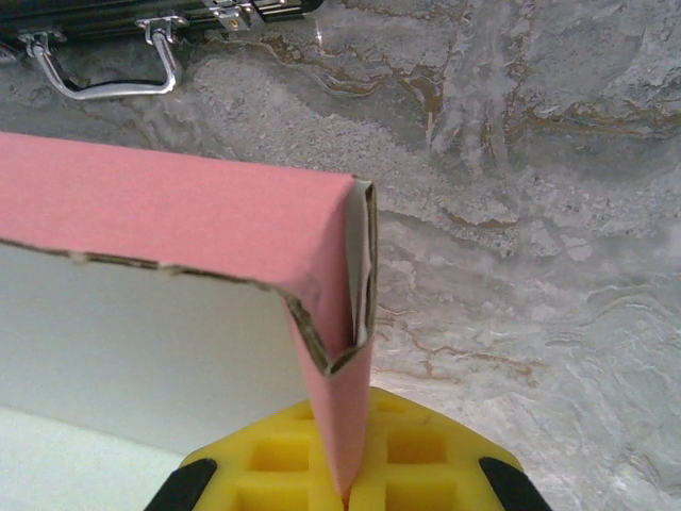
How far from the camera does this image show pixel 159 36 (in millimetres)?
253

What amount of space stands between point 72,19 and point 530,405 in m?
0.356

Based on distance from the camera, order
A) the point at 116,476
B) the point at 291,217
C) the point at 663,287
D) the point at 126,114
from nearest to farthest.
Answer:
the point at 291,217 → the point at 116,476 → the point at 663,287 → the point at 126,114

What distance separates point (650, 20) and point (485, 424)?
228 millimetres

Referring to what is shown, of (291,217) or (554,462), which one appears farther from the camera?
(554,462)

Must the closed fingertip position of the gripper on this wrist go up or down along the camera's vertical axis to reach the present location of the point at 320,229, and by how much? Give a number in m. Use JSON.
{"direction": "up", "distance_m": 0.039}

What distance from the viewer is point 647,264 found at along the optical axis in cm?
20.8

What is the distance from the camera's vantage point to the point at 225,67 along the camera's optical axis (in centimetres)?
27.6

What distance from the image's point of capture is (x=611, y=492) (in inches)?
8.16

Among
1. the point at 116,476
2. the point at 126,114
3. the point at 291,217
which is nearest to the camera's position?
the point at 291,217

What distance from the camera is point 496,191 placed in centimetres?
22.9

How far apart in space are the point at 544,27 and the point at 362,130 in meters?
0.114

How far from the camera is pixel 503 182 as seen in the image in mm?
228

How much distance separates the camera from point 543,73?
0.740 ft

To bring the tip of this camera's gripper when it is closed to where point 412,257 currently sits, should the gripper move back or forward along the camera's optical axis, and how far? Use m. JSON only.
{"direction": "forward", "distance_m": 0.145}

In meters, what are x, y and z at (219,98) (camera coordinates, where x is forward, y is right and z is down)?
(0.275, -0.081, -0.105)

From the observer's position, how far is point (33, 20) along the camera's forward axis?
0.263 m

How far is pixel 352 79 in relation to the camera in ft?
0.829

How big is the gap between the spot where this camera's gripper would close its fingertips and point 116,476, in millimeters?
111

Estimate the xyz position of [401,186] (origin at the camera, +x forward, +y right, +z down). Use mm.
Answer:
(242, 35, -40)

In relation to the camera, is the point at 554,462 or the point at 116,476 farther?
the point at 554,462

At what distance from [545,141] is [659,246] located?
7.8cm

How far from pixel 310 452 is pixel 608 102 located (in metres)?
0.236

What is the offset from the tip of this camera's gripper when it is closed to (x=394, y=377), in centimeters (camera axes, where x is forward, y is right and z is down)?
(14.4, 2.9, 3.4)

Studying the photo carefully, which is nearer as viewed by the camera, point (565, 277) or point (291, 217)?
point (291, 217)

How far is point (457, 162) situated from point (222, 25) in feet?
0.545

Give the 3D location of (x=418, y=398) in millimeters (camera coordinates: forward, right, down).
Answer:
(233, 43, 80)
